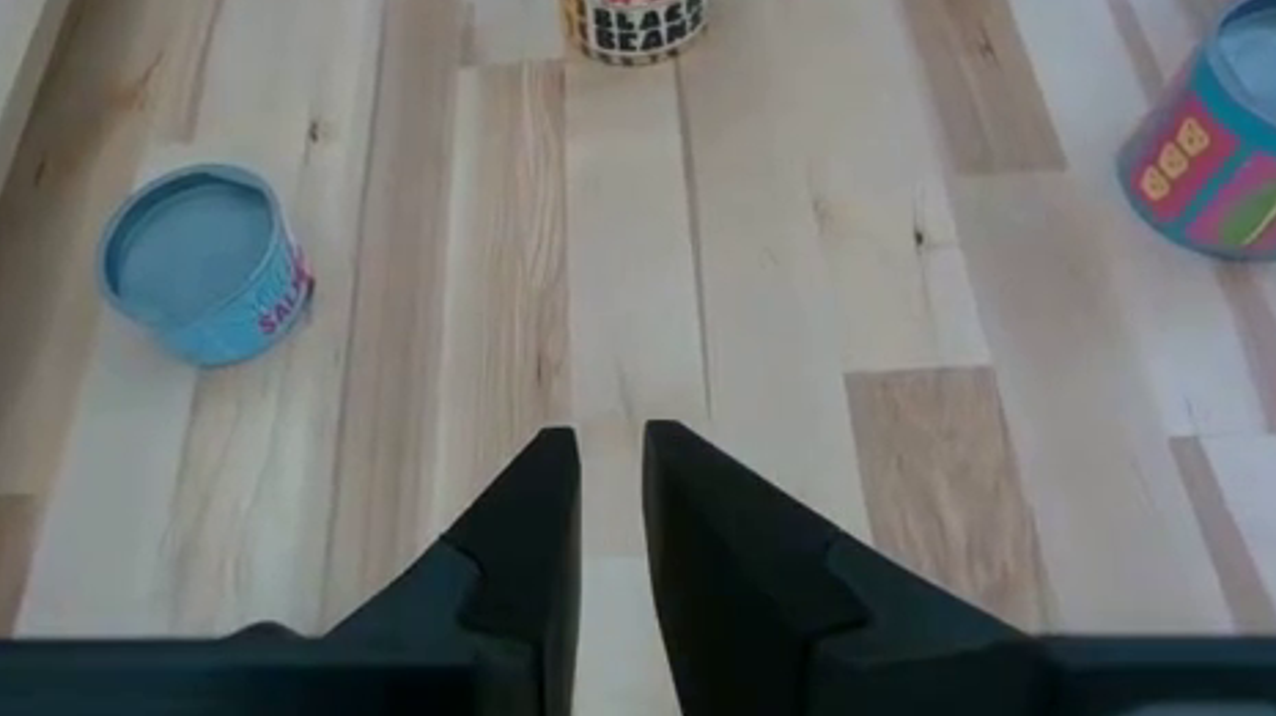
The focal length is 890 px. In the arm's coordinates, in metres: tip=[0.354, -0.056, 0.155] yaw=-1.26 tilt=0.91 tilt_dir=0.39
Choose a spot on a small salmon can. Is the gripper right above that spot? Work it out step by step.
Small salmon can: at (207, 275)
Where the gripper would land: (623, 687)
Offset right in the picture: about -0.136 m
Offset up in the picture: about 0.130 m
Picture right, in the arm's axes = (cos(yaw), sin(yaw)) = (cos(-1.26), sin(-1.26)) = (0.306, -0.952)
Picture up, in the arm's axes = (-sin(yaw), cos(yaw)) = (0.952, 0.306)
Move = offset right * picture right + offset up * picture up = -0.136 * (0.306, -0.952) + 0.130 * (0.952, 0.306) = (0.082, 0.169) m
Target = tip + move = (0.354, -0.056) + (0.082, 0.169) = (0.436, 0.113) m
Length of the move = sqrt(0.082^2 + 0.169^2) = 0.188 m
Lined up (within 0.02 m)? 0.188 >= 0.02, so no
